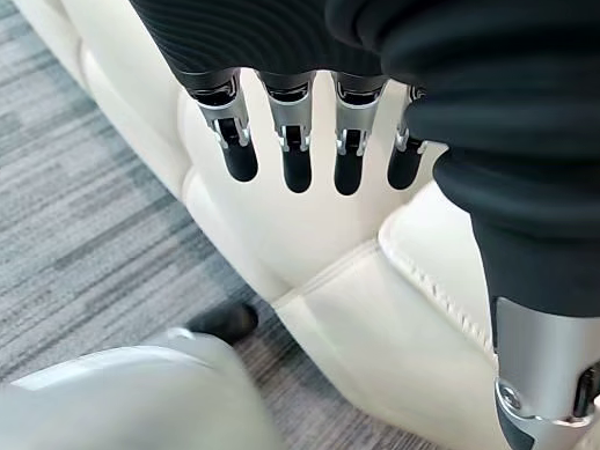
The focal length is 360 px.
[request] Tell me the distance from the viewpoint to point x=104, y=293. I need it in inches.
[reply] Close to 22.6 in.
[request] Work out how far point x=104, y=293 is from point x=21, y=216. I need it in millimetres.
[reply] That's roughly 174 mm.
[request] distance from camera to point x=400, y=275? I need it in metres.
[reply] Approximately 0.236 m.
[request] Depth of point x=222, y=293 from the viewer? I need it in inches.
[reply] Looks like 23.6 in.
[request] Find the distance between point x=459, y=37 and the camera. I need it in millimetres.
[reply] Looks like 46 mm.
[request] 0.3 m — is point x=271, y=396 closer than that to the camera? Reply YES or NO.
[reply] NO
